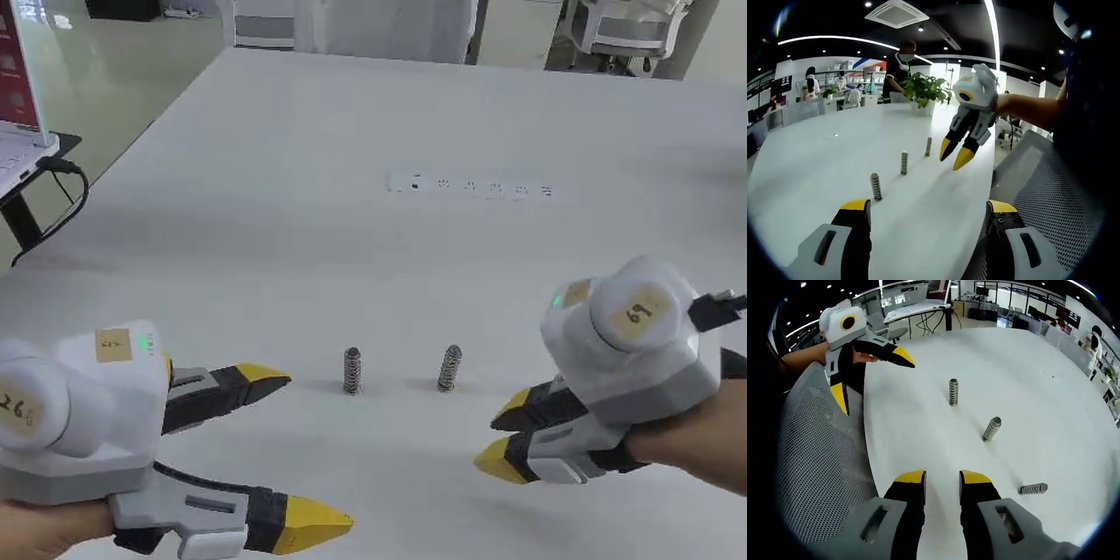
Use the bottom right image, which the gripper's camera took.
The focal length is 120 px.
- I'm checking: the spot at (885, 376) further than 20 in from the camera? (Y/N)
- N
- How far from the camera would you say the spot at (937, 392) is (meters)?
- ~0.265 m
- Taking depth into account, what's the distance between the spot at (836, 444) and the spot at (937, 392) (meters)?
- ~0.237 m
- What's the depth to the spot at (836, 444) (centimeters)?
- ~16.6 cm
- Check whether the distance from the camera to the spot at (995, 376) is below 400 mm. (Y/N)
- Y
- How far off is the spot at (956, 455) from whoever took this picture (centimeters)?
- ~18.5 cm
